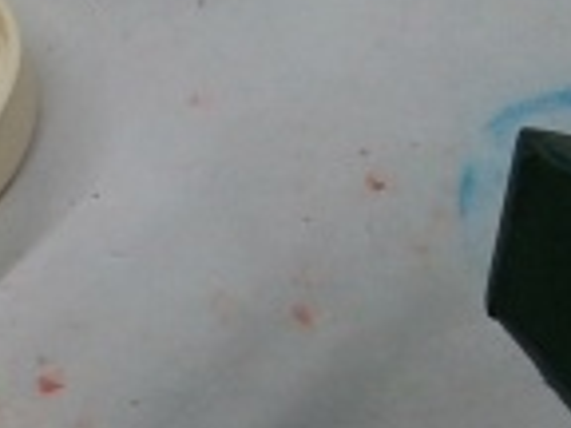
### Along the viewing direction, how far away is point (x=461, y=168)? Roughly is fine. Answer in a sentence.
Point (x=461, y=168) sits 16 cm from the camera.

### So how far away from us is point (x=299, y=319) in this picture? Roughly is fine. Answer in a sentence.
The estimated depth of point (x=299, y=319) from the camera is 15 cm.

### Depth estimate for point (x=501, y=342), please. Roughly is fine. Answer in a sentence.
Point (x=501, y=342) sits 14 cm from the camera.

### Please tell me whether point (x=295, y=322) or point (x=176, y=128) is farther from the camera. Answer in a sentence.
Depth comparison of point (x=295, y=322) and point (x=176, y=128): the farther is point (x=176, y=128).

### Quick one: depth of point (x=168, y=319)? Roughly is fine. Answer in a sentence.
The camera's distance to point (x=168, y=319) comes out to 15 cm.

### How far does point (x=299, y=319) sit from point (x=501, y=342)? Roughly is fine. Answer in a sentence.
The estimated distance from point (x=299, y=319) to point (x=501, y=342) is 3 cm.

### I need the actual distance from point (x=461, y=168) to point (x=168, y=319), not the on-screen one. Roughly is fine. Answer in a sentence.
Measured in 3D, the distance from point (x=461, y=168) to point (x=168, y=319) is 6 cm.

